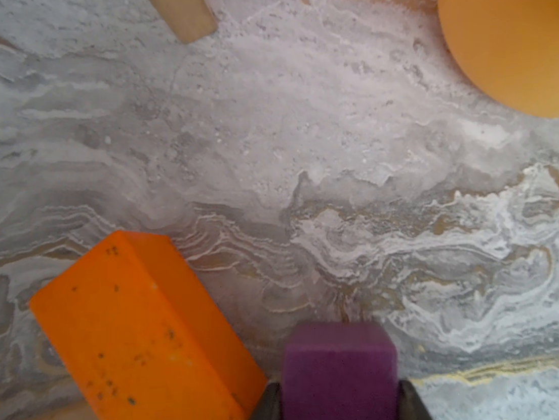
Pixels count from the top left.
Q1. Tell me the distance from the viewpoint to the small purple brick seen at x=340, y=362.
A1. 86 millimeters

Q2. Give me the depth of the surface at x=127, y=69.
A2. 139 millimeters

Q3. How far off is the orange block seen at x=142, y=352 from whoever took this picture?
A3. 96 millimeters

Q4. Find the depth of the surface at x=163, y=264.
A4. 108 millimeters

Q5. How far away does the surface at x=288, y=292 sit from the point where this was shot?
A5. 119 millimeters

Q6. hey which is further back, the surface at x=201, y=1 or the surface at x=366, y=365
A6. the surface at x=201, y=1

